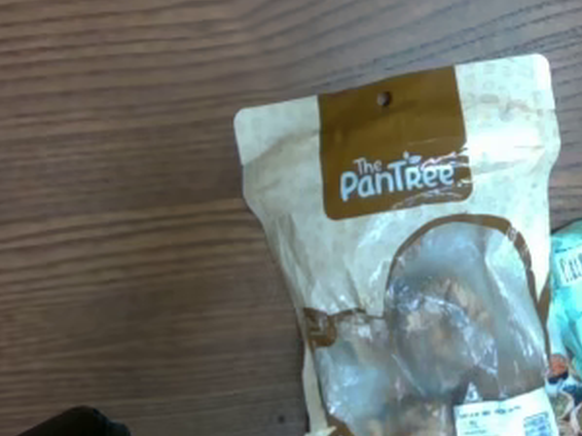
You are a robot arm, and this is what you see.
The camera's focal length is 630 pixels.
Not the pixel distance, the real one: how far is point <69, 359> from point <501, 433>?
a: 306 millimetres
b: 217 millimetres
b: 217 millimetres
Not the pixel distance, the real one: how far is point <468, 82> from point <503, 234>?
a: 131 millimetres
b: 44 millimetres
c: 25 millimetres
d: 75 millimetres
d: 75 millimetres
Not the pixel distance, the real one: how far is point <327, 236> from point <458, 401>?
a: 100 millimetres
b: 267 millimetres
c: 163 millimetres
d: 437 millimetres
a: 100 millimetres
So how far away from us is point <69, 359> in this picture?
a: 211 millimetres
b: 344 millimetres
b: 344 millimetres
